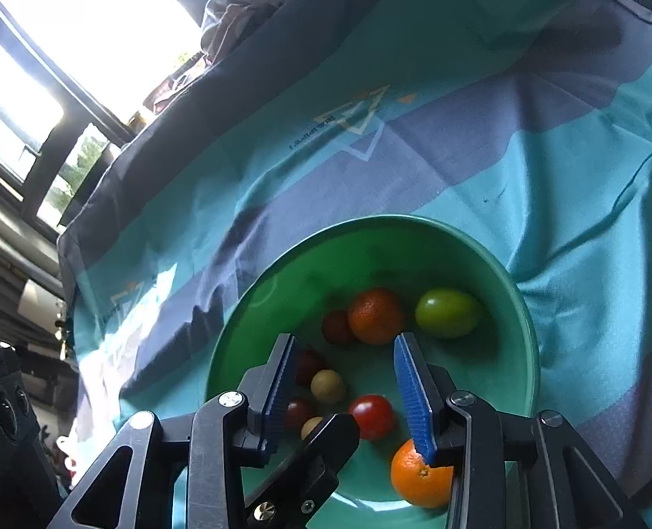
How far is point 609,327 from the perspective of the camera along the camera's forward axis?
0.131m

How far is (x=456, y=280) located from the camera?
0.592 feet

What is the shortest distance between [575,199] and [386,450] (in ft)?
0.812

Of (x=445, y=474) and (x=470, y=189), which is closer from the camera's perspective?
(x=445, y=474)

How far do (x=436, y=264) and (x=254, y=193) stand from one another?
0.317 m

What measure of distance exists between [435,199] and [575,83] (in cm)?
27.0

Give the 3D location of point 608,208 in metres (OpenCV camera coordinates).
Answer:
(0.224, -0.045, 0.166)

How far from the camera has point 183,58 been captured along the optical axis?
97.8 cm

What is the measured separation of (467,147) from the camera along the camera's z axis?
0.285 metres

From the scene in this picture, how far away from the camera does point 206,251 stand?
468 millimetres

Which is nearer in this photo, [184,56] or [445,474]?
[445,474]

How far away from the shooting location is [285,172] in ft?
1.418

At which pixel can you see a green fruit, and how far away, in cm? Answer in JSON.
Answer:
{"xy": [447, 312], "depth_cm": 18.1}

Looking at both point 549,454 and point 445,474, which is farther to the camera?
point 445,474

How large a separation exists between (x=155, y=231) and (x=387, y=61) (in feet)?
1.795

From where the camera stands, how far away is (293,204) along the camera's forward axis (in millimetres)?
388

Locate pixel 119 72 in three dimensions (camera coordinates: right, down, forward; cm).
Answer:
(-89.7, -80.2, 89.9)

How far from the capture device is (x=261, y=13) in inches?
16.33

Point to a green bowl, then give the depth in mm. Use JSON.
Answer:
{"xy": [505, 281], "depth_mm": 119}
